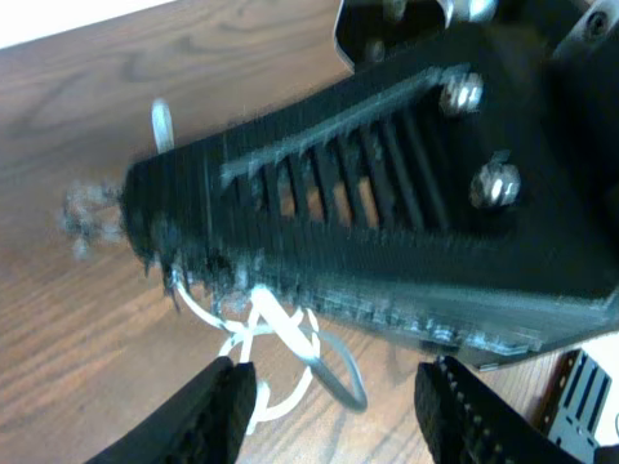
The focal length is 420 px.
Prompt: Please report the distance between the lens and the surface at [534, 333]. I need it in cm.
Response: 6.8 cm.

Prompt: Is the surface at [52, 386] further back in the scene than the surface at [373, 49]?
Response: Yes.

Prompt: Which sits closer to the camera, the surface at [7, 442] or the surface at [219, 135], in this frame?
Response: The surface at [219, 135].

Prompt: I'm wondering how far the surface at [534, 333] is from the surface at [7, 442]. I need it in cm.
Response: 40.6 cm.

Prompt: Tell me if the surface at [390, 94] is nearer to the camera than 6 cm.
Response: No.

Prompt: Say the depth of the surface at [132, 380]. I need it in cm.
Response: 37.9 cm.

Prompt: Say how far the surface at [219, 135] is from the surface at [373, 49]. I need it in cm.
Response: 8.4 cm.

